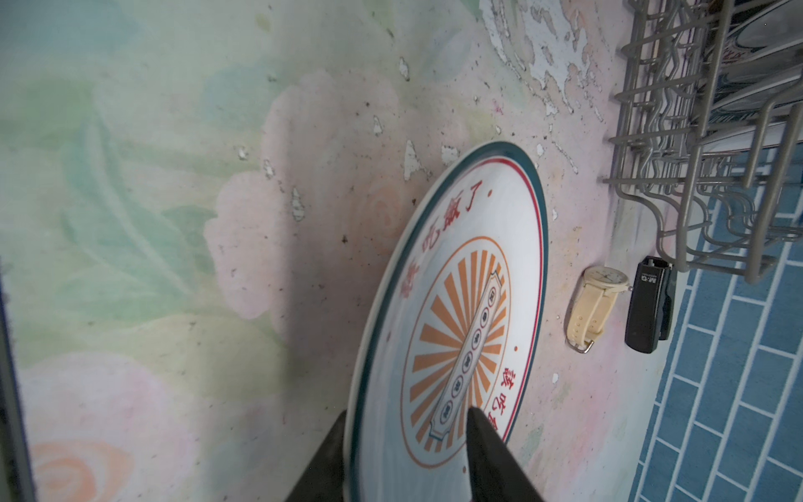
### In the camera view, is neither 'the gripper is left of the cream watch' nor 'the cream watch is right of the gripper' false?
yes

### In a 180-degree rotated copy of this photo, is the gripper to the left of the cream watch?
no

